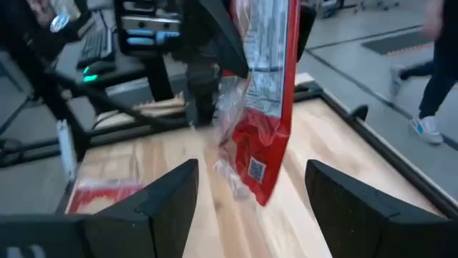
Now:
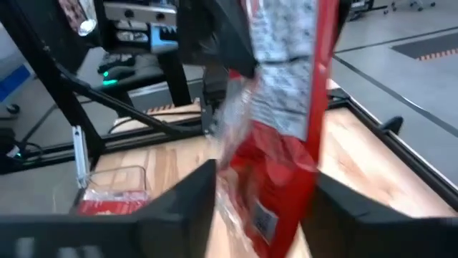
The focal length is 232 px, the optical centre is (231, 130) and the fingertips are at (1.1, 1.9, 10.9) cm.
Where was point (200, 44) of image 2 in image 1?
[198, 48]
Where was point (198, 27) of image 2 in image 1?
[198, 34]
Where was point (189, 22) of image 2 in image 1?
[190, 30]
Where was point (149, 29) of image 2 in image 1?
[154, 35]
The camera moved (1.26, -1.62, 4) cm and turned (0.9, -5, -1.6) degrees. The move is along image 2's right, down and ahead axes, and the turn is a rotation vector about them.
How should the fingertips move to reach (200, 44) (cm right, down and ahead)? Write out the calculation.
In image 1: (198, 48)
Lens distortion: small
Without the rotation = (198, 48) rotated by (-0.9, 5, 1.6) degrees = (221, 52)
Shift in x = 221 - 200 = 21 px
Pixels from centre = 221 - 231 = -10 px
Depth = (focal length * move right - pixels from centre * move ahead) / shift = (232 * 1.26 - (-10) * 4) / 21 = (292.32 - (-40)) / 21 = 332.32 / 21 = 15.8 cm
Right of the camera = (x - centre x) * depth / focal length = (200 - 231) * 15.8 / 232 = -2.1 cm
Down from the camera = (y - centre y) * depth / focal length = (44 - 130) * 15.8 / 232 = -5.9 cm
Offset = (right, down, depth) - fingertips = (-2.1, -5.9, 15.8) - (1.1, 1.9, 10.9) = (-3.2, -7.8, 4.9) cm
Between the fingers? no
